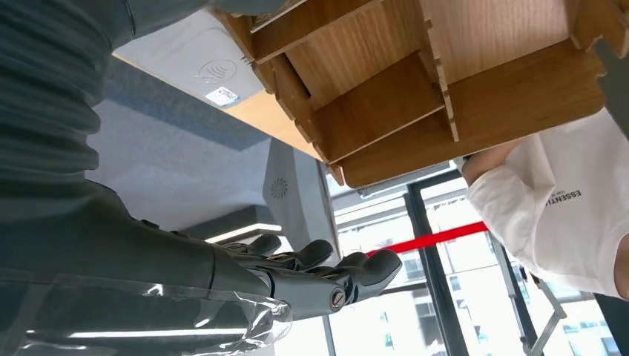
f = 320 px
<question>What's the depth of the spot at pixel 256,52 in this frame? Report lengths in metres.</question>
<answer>0.192 m</answer>
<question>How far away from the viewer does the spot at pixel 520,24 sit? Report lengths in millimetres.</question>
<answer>219 mm</answer>
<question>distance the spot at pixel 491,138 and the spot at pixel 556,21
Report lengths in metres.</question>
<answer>0.088 m</answer>
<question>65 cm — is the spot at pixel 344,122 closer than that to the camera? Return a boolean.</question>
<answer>True</answer>
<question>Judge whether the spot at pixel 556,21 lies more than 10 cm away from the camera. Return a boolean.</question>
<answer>True</answer>
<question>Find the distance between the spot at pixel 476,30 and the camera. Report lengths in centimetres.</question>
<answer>22.3 cm</answer>
